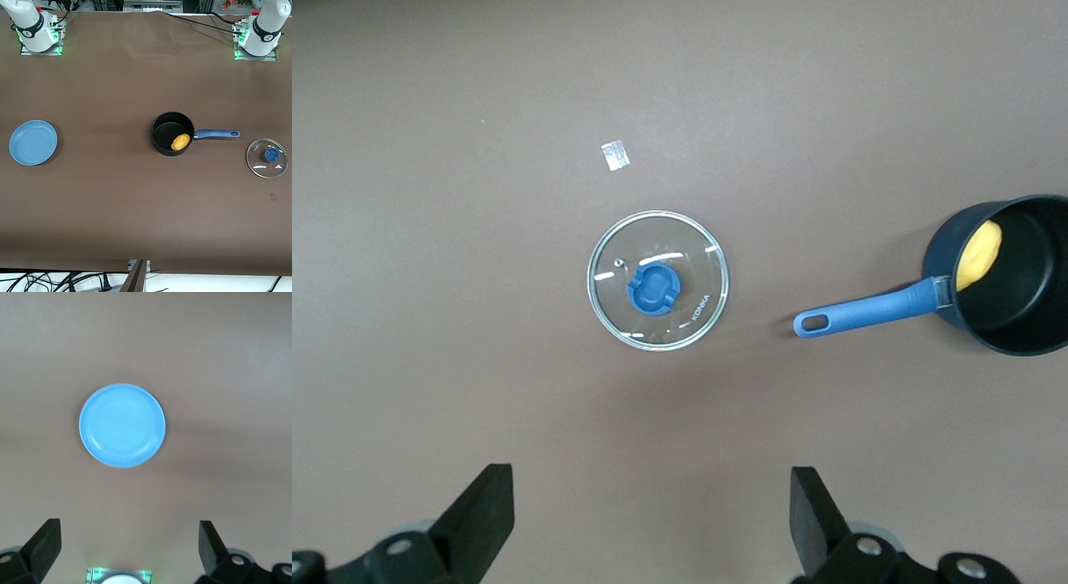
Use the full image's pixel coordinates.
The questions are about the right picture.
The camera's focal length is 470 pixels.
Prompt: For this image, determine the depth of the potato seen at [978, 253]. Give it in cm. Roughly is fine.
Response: Around 53 centimeters.

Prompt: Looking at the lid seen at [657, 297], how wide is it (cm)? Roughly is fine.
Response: Around 17 centimeters.

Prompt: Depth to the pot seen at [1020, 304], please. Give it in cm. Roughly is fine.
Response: Around 55 centimeters.

